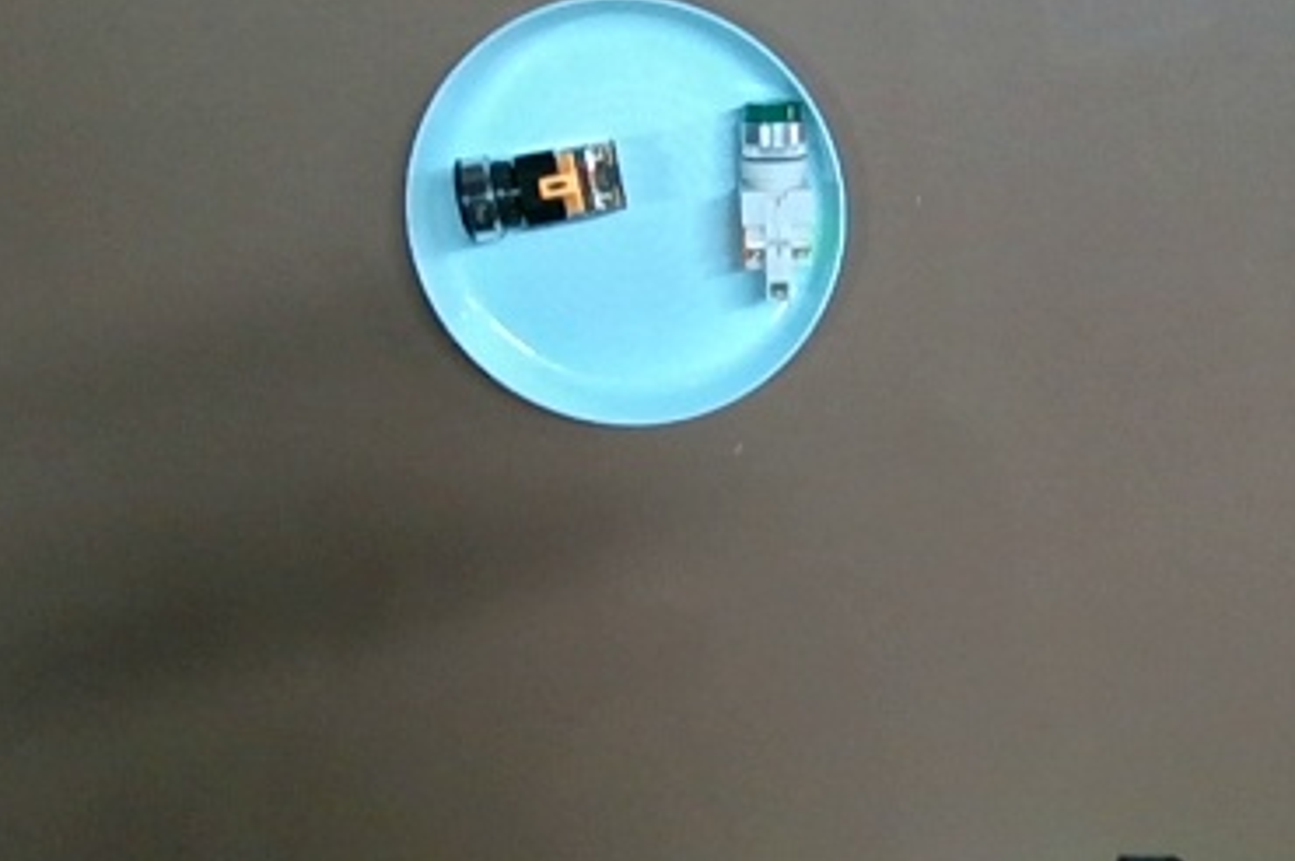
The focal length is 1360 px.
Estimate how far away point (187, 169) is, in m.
0.577
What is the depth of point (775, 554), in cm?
64.4
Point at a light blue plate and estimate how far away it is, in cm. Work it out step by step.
Pixel: (631, 320)
Endpoints: (470, 54), (782, 366)
Apparent span = sqrt((782 - 470)**2 + (366 - 54)**2) = 441 px
Real span ~ 18.6 cm
Distance = focal length * real span / apparent span = 1360 * 18.6 / 441 = 57.4 cm
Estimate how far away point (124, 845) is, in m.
0.680
